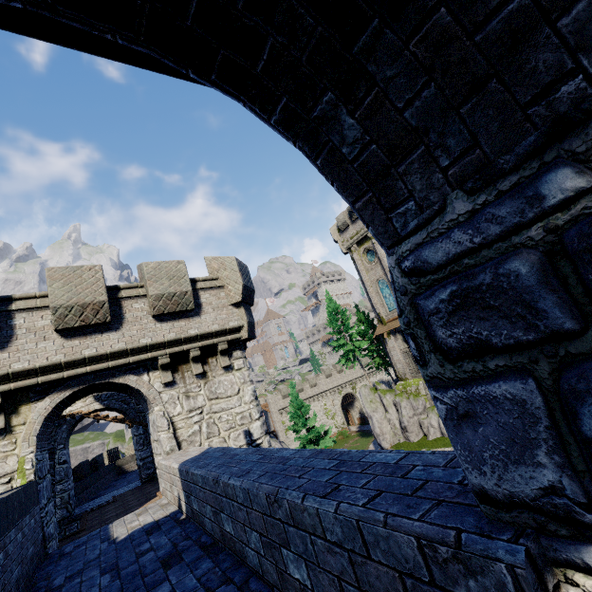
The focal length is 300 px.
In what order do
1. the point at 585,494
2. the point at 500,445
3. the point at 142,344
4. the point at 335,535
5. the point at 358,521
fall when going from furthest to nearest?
1. the point at 142,344
2. the point at 335,535
3. the point at 358,521
4. the point at 500,445
5. the point at 585,494

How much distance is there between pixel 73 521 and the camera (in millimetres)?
13271

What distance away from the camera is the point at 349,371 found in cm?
6046

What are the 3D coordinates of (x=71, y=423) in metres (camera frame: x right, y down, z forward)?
(-10.60, 6.02, 14.40)

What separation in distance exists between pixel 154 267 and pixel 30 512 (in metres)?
6.73

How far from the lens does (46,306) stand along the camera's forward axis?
8.64 meters

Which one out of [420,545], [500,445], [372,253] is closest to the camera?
[500,445]

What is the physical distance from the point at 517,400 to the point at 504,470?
35cm

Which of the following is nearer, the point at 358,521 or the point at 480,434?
the point at 480,434

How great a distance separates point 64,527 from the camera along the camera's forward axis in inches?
515

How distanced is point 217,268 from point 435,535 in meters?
11.3

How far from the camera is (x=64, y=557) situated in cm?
664

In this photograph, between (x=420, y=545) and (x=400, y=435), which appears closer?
(x=420, y=545)

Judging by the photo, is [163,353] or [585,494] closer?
[585,494]

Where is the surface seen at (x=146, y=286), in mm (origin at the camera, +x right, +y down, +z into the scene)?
(-4891, -302, 9952)

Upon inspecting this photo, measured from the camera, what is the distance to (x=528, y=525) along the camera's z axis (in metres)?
1.31

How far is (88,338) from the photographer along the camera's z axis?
8.88m

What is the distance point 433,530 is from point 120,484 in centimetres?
2214

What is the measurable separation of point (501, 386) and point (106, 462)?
91.5 ft

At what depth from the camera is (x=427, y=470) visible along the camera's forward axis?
2.20 meters

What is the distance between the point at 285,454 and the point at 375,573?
2.40 metres

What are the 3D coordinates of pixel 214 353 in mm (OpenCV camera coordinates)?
(-2947, 2078, 11049)

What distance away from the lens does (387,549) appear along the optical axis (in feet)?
5.75
